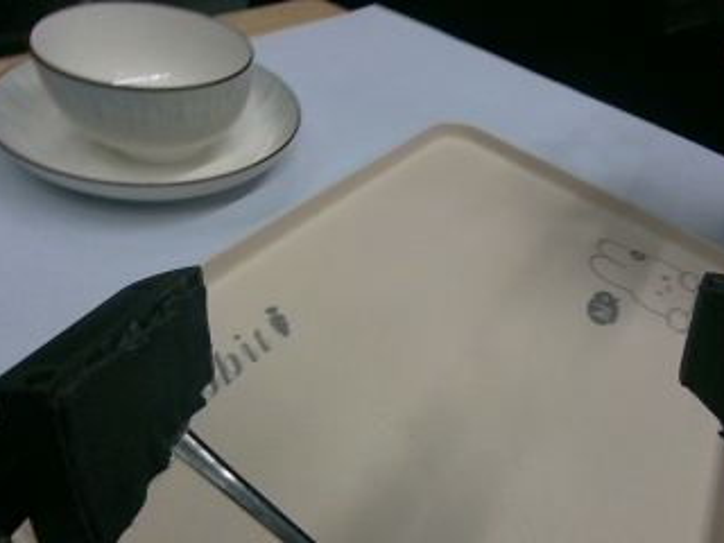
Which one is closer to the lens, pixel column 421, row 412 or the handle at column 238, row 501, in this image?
handle at column 238, row 501

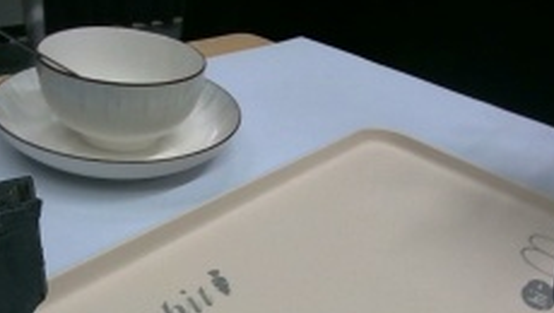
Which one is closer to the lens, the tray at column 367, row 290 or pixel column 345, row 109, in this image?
tray at column 367, row 290

